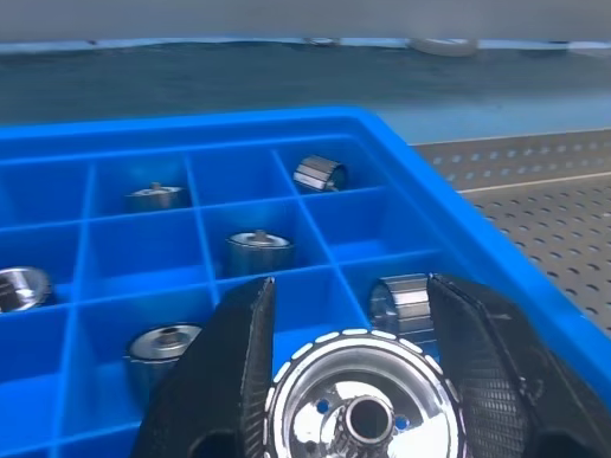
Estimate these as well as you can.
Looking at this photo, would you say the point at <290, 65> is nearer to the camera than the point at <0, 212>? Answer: no
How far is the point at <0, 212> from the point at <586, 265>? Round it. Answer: Just about 13 inches.
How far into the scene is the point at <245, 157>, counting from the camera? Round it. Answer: The camera is 10 inches from the point at <245, 157>.
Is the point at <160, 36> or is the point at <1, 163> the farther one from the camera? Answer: Probably the point at <160, 36>.
